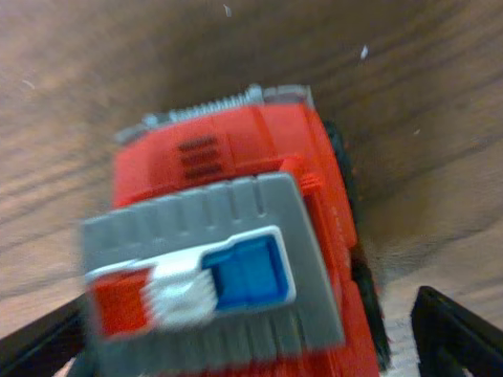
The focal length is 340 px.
Q1. What is the Euclidean distance from the gripper fingertips to the truck at column 239, row 211 in cm? Tell me briefly.
A1. 4.6 cm, roughly.

